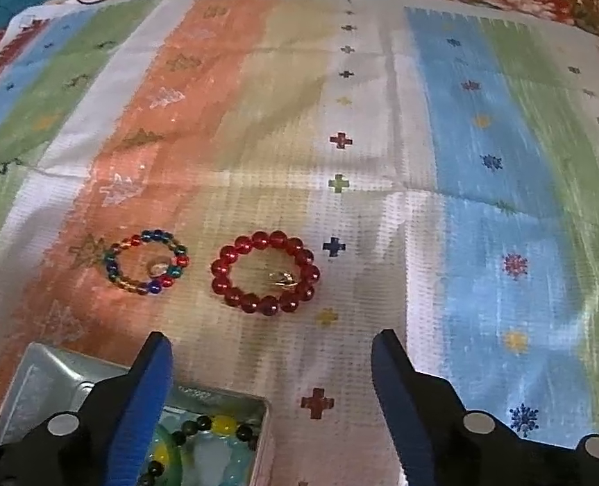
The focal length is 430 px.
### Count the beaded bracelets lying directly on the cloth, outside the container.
There are two bracelets lying directly on the cloth.

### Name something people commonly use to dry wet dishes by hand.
A tea towel

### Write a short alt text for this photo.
Beaded jewellery lies on a colourful striped cloth beside a metal container, seen between two dark gripper fingers.

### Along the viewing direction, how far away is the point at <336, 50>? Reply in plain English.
The z-distance from the camera to the point at <336, 50> is 18.4 inches.

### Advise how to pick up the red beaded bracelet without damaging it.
Pinch it gently by its beads and lift slowly, so the strand isn't overstretched.

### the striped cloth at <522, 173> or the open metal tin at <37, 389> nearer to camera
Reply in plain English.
Weighing the striped cloth at <522, 173> against the open metal tin at <37, 389> for camera distance, the nearer is the open metal tin.

